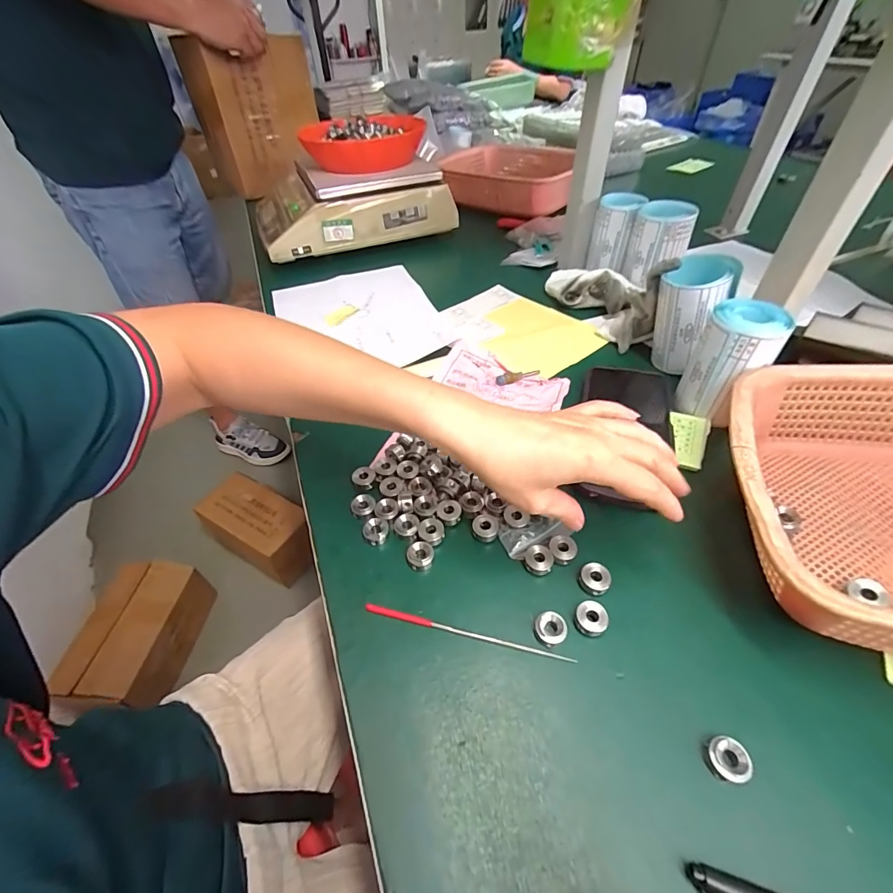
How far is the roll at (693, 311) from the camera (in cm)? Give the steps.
Opposite edges: (731, 256), (655, 367)
Real size: about 13.4 cm
Apparent size = sqrt((731 - 655)^2 + (367 - 256)^2) = 135 px
Focal length: about 420 px
Depth = focal length * real size / apparent size = 420 * 13.4 / 135 = 41.7 cm
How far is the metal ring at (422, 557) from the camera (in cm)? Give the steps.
Opposite edges: (420, 540), (420, 571)
Real size: about 2.2 cm
Apparent size = 571 - 540 = 31 px
Depth = focal length * real size / apparent size = 420 * 2.2 / 31 = 29.8 cm
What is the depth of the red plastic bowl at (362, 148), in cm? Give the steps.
Opposite edges: (299, 142), (425, 126)
Real size: about 21.6 cm
Apparent size = sqrt((425 - 299)^2 + (142 - 126)^2) = 127 px
Depth = focal length * real size / apparent size = 420 * 21.6 / 127 = 71.4 cm
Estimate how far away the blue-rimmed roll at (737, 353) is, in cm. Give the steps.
Opposite edges: (762, 300), (704, 418)
Real size: about 11.7 cm
Apparent size = sqrt((762 - 704)^2 + (418 - 300)^2) = 131 px
Depth = focal length * real size / apparent size = 420 * 11.7 / 131 = 37.5 cm
